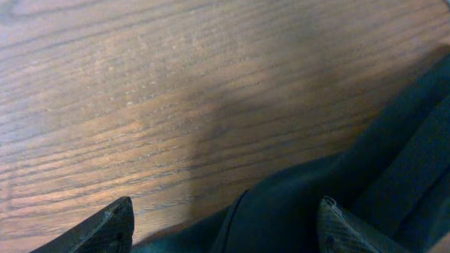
Gripper needs to face the black cloth at x=399, y=180. What's the shift across and up/down? The offset is 8.1 centimeters to the right and 0.1 centimeters up.
Forward distance along the gripper's pointing direction, fingertips to the black cloth at x=399, y=180? 2.2 centimeters from the fingertips.
